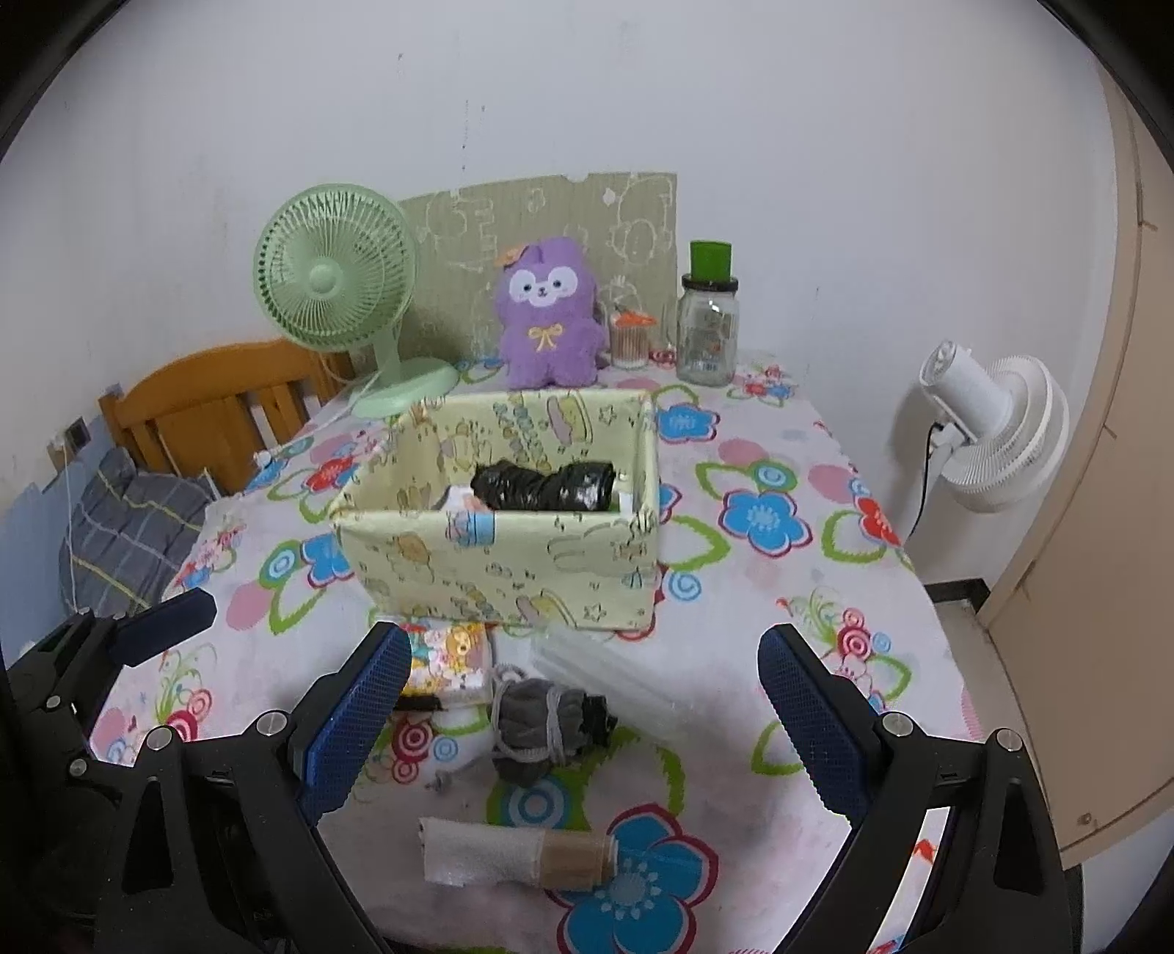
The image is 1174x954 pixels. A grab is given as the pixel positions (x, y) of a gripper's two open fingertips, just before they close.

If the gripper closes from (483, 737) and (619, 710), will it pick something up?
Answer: Yes

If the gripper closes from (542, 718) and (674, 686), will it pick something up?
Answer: No

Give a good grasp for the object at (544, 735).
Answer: [[475, 757], [624, 710]]

